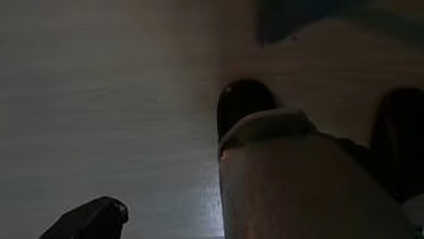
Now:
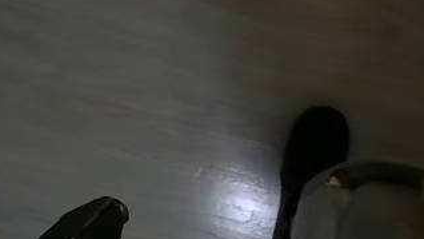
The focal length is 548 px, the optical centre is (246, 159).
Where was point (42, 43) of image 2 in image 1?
out of view
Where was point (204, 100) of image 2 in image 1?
hidden
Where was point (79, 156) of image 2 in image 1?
out of view
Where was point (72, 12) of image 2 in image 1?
out of view
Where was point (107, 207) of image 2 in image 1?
on the gripper
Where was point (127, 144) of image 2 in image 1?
out of view
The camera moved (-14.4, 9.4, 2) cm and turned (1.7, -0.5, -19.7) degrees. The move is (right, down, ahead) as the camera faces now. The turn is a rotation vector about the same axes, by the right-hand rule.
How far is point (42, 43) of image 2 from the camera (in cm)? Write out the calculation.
Match in image 1: out of view, so can't triangulate
Depth by eye ~ 63.8 cm
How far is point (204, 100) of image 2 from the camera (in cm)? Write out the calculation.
Match in image 1: hidden, so can't triangulate
Depth by eye ~ 64.1 cm
